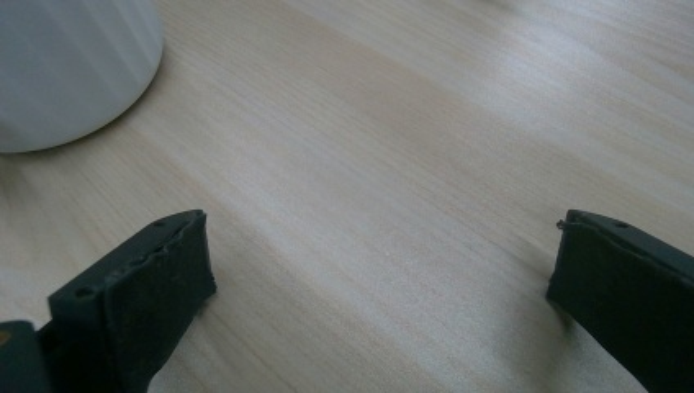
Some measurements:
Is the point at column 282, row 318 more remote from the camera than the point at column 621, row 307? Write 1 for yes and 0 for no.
1
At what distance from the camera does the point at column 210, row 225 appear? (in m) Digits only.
0.105
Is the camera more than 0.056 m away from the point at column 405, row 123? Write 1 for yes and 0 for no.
1
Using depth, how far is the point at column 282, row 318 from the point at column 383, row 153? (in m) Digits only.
0.059
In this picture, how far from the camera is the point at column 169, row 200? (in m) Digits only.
0.109
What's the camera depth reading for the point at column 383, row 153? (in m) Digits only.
0.117
